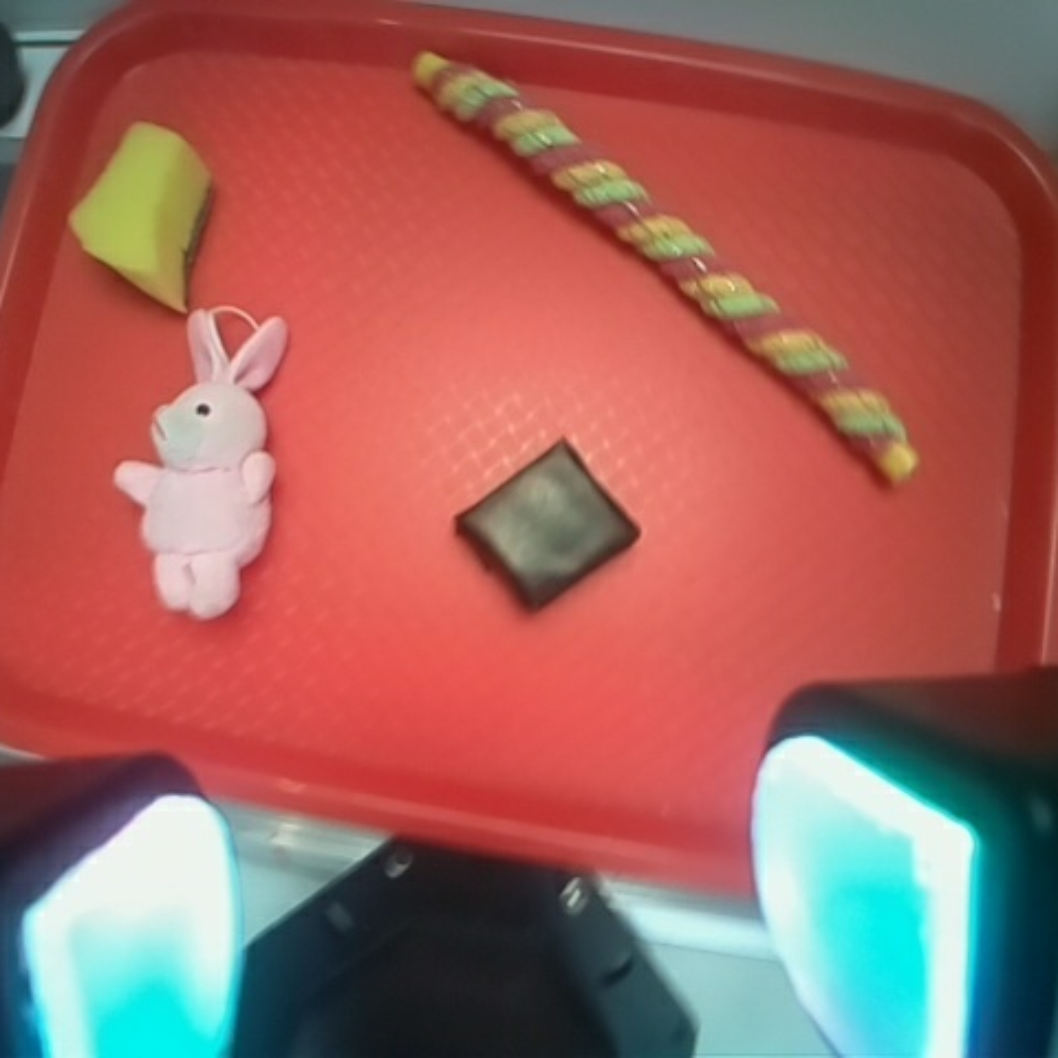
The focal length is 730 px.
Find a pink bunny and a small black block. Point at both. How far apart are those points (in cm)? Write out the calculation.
Pink bunny: at (208, 505), depth ≈ 23.8 cm
Small black block: at (549, 523), depth ≈ 23.9 cm
Difference in the image plane ≈ 11.2 cm
Depth difference = 23.9 − 23.8 = 0.1 cm
Total distance = √(difference in the image plane² + depth difference²) = √(11.2² + 0.1²) = 11.2 cm
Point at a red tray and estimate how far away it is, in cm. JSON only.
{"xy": [378, 688], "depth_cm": 25.6}
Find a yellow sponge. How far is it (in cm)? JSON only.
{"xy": [137, 221], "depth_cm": 24.5}
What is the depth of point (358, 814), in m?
0.245
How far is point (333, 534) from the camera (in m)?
0.261
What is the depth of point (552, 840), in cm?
24.2
